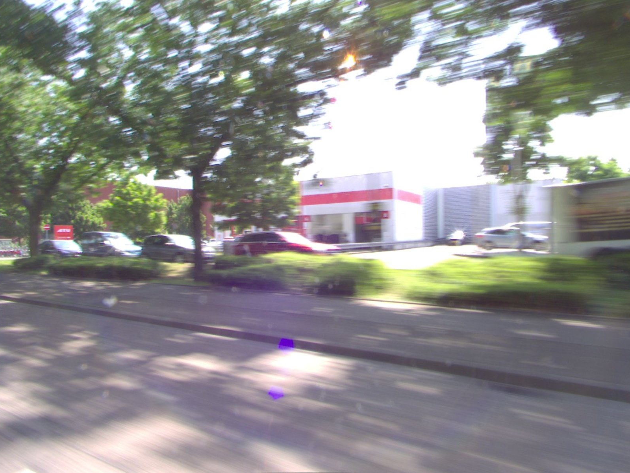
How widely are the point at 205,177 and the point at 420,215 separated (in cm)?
3419

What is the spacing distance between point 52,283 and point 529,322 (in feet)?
45.1

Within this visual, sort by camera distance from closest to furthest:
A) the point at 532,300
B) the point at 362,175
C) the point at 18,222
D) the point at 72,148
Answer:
the point at 532,300, the point at 72,148, the point at 362,175, the point at 18,222

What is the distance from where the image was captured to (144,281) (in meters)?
12.3

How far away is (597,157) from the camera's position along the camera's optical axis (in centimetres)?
4735

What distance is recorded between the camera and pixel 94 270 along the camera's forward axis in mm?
13859

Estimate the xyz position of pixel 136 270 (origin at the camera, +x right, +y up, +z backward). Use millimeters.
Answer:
(-5953, -1101, -12648)

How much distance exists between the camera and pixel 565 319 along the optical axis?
20.9 feet

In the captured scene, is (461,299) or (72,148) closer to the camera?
(461,299)

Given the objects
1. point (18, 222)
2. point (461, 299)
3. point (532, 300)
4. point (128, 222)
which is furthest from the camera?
point (18, 222)

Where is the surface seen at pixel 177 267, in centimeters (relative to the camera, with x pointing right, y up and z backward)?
(-566, -123, -1568)

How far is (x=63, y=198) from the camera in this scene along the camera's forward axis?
18121mm

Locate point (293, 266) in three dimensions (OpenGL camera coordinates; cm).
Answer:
(-65, -88, -1172)

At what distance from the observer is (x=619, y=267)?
8.50 metres

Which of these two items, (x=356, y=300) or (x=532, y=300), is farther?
(x=356, y=300)

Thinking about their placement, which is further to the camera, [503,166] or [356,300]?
[503,166]

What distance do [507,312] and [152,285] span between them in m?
9.37

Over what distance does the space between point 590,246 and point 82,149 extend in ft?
64.2

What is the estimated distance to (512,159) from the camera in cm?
2089

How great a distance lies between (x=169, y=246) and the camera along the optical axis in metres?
17.7

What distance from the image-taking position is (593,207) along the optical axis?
9.91 meters

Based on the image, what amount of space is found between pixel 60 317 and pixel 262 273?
4607 mm

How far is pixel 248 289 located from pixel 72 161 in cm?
1499
